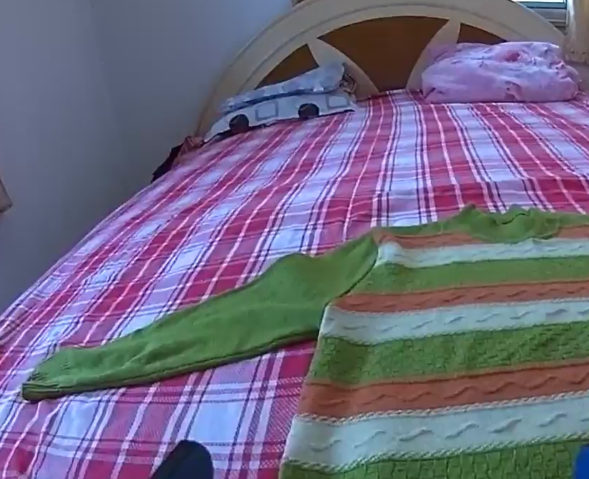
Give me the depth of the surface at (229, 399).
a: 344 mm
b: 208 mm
a
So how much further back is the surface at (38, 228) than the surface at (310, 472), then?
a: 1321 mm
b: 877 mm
a
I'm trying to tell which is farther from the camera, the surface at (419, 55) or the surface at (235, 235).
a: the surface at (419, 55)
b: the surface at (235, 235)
a
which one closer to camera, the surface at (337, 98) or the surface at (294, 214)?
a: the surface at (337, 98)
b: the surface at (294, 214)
b
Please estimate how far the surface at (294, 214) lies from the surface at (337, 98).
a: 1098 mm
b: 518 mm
a
